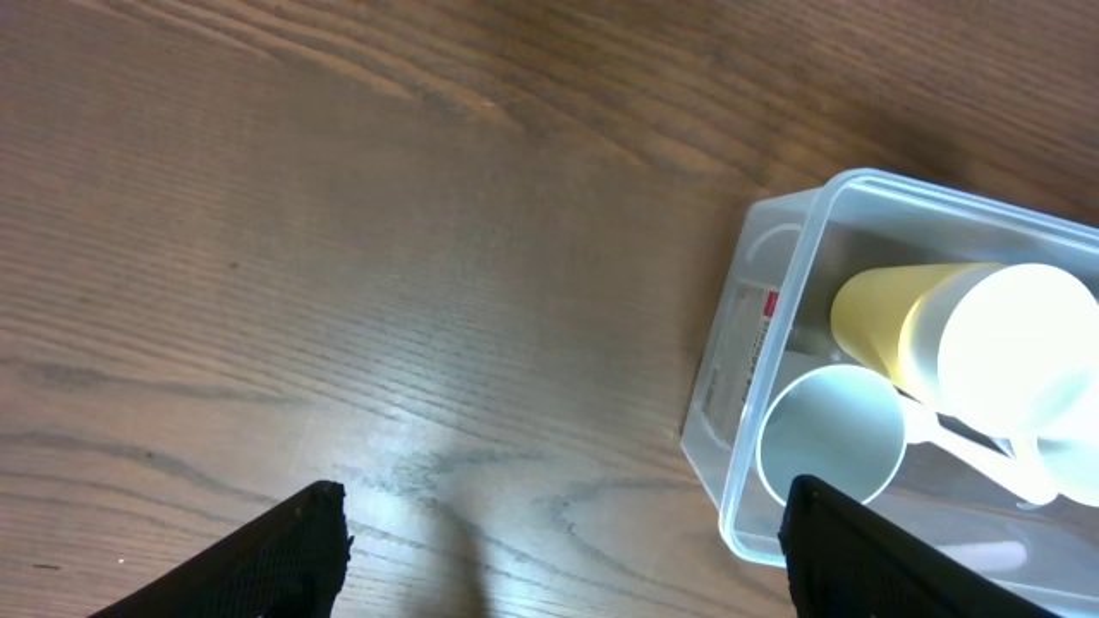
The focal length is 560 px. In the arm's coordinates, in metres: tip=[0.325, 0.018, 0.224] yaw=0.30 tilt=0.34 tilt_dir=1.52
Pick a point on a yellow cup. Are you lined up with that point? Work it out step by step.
Yellow cup: at (883, 294)
Where the gripper would land: (503, 311)
Offset right in the picture ≈ 0.196 m
Offset up in the picture ≈ 0.017 m
Picture right, in the arm's axes = (cos(yaw), sin(yaw)) = (cos(0.30), sin(0.30)) = (0.955, 0.296)
Picture up, in the arm's axes = (-sin(yaw), cos(yaw)) = (-0.296, 0.955)
Move = offset right · picture right + offset up · picture up = 0.196 · (0.955, 0.296) + 0.017 · (-0.296, 0.955) = (0.182, 0.074) m
Target = tip + move = (0.325, 0.018) + (0.182, 0.074) = (0.507, 0.092) m
Length of the move = √(0.182² + 0.074²) = 0.196 m
Lined up (within 0.02 m)? 0.196 ≥ 0.02, so no
